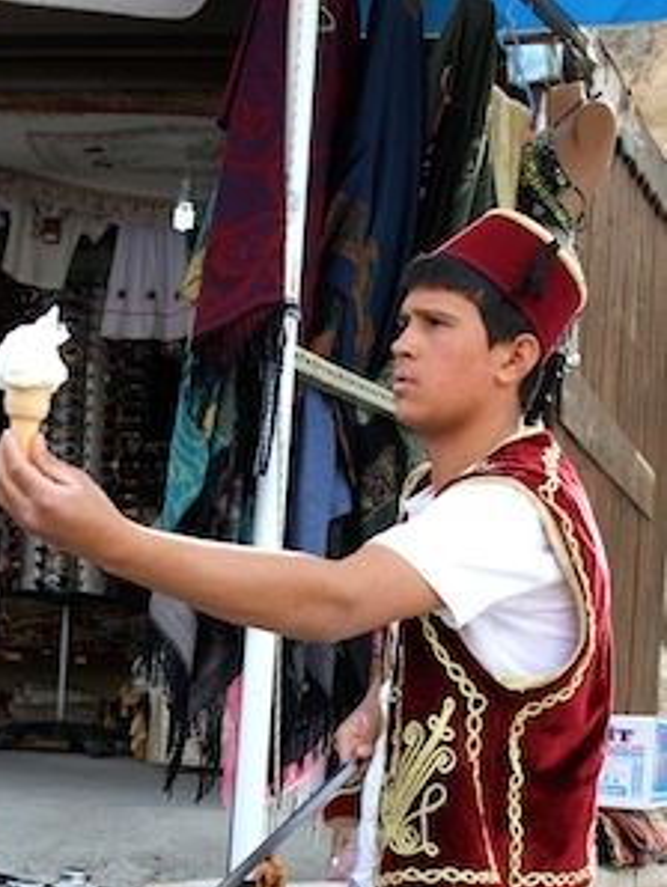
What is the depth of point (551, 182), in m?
4.695
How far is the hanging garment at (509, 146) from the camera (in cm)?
445.3
